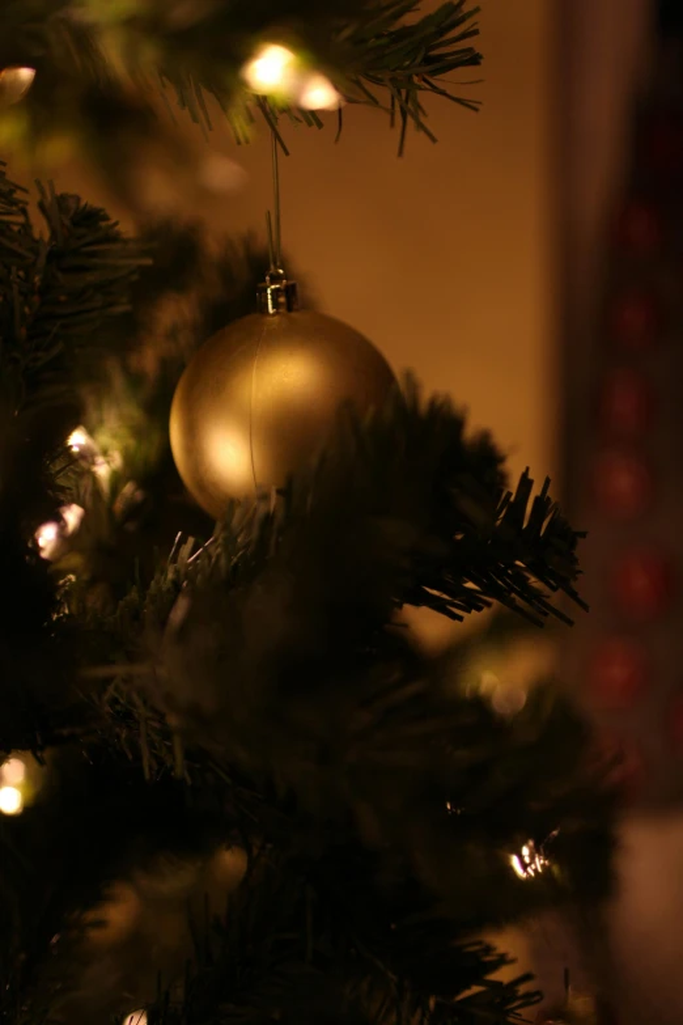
Q1. Now determine: the point at [189, 59] or the ornament hanging wire, which is farther from the camera? Reply in plain English.
A1. The ornament hanging wire, I'd say.

Q2. What's the distance to the gold ornament ball from the camera position? Reply in plain English.
A2. It's roughly 37.7 centimetres from the lens.

Q3. Range to the point at [169, 274]? Reply in plain English.
A3. Roughly 49.0 centimetres from the viewpoint.

Q4. Depth order question: does the point at [270, 471] come after the point at [398, 515] going away from the camera? (Y/N)
A4. Y.

Q5. Give me the direct distance from the gold ornament ball at [267, 402] to the ornament hanging wire at [276, 274]. Reply in plain English.
A5. About 5.3 centimetres apart.

